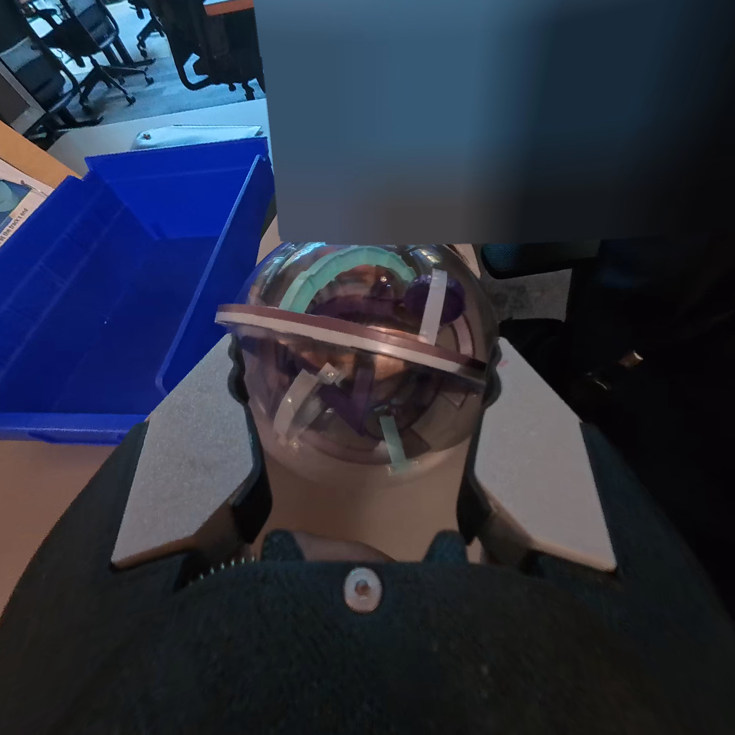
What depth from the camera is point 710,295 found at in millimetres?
210

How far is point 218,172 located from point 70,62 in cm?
422.3

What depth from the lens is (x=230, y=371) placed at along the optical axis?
103 mm

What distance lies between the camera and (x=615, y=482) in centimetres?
7.1

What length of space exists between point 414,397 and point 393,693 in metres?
0.10

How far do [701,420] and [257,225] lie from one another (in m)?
0.38

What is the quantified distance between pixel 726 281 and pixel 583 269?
0.964 ft

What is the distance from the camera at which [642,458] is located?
0.836 ft

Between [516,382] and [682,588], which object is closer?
[682,588]

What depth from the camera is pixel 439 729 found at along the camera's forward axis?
0.04 m

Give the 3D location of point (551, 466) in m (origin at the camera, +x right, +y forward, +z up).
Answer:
(0.042, 0.075, -0.022)

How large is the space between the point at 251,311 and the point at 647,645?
0.446ft

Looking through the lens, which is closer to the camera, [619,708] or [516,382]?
[619,708]

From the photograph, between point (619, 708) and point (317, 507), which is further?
point (317, 507)

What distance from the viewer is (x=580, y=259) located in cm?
40.8

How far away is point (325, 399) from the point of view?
134mm

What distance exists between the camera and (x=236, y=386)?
0.10m

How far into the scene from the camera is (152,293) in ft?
1.25

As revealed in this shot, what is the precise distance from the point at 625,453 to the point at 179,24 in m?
2.38

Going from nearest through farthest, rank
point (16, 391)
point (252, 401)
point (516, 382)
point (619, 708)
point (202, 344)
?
point (619, 708)
point (516, 382)
point (252, 401)
point (202, 344)
point (16, 391)

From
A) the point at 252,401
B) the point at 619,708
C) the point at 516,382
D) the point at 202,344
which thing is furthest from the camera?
the point at 202,344

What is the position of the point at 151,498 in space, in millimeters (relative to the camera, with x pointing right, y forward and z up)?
(-44, 67, -27)

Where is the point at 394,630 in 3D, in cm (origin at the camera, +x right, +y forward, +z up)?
(0.4, 4.6, -3.7)
